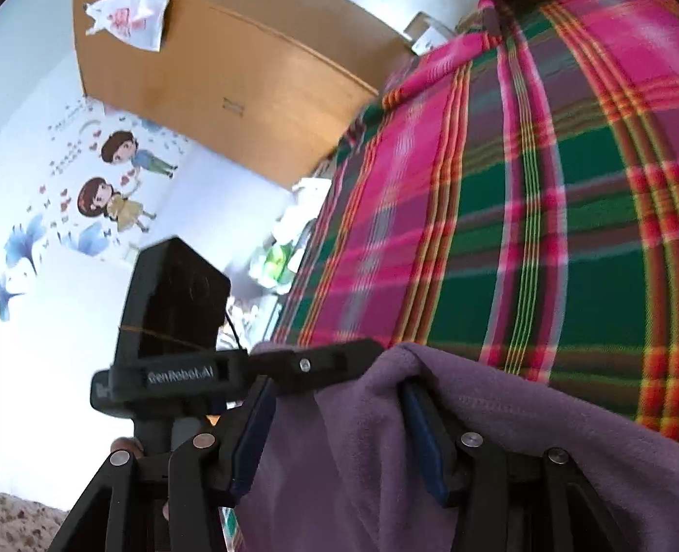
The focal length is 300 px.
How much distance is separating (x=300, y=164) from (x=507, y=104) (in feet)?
3.929

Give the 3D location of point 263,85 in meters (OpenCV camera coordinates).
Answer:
(-0.259, -0.667, 0.866)

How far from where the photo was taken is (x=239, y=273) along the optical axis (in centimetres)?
134.4

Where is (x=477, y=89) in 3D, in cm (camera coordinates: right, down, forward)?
(11.3, -15.8, 19.6)

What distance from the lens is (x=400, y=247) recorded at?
7.85 inches

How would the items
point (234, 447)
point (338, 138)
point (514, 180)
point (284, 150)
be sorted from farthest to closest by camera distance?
point (284, 150), point (338, 138), point (514, 180), point (234, 447)

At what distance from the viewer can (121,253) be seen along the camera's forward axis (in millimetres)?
1078

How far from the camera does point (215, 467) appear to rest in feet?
0.214

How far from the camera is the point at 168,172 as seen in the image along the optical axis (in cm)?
121.4

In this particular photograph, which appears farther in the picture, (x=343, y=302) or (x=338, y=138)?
(x=338, y=138)

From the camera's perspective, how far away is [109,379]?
112 mm

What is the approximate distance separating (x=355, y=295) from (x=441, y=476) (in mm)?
167

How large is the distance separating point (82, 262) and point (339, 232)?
4.282 ft

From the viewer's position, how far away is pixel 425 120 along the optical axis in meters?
0.252

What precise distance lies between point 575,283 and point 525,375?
0.039 metres

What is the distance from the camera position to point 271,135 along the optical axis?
112.0 centimetres

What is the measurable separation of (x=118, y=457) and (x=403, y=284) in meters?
0.166

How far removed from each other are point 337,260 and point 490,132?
0.573 ft

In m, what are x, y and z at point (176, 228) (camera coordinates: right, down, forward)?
(-0.737, -0.231, 1.215)

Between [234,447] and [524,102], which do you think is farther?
[524,102]

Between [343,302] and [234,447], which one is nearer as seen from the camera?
[234,447]

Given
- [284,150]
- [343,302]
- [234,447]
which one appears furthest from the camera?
[284,150]

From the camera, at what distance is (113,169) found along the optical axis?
1071mm
